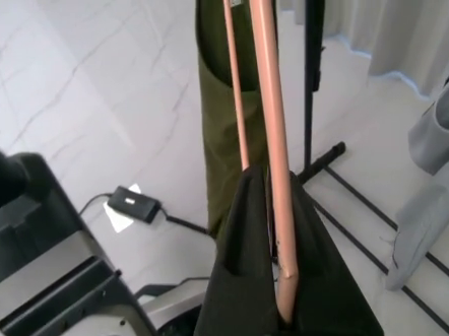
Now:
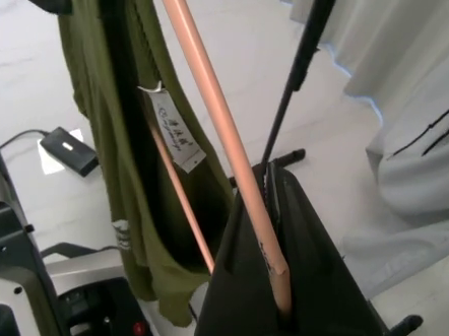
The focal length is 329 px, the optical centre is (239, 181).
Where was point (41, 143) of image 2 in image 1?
[107, 204]
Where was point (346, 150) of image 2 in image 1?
[387, 130]
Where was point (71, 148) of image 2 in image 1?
[133, 202]
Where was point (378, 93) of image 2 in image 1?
[403, 64]
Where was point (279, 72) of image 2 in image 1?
[299, 76]
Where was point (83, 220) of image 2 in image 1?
[159, 262]
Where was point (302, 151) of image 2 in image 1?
[341, 145]
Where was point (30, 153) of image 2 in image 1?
[102, 215]
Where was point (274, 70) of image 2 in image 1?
[294, 76]
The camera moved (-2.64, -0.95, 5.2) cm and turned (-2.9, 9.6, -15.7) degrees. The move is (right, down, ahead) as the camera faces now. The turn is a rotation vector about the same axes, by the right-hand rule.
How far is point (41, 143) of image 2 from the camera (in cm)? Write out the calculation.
Same point in image 1: (107, 204)
Lens distortion: small
With the camera's turn undone = (107, 204) rotated by (2.9, -9.6, 15.7) degrees = (39, 141)
Shift in x = 39 − 41 = -2 px, too small to triangulate
Depth by eye ≈ 119.6 cm
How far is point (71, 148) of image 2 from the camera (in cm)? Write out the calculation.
Same point in image 1: (133, 202)
Lens distortion: small
With the camera's turn undone = (133, 202) rotated by (2.9, -9.6, 15.7) degrees = (69, 147)
Shift in x = 69 − 71 = -2 px, too small to triangulate
Depth by eye ≈ 119.7 cm
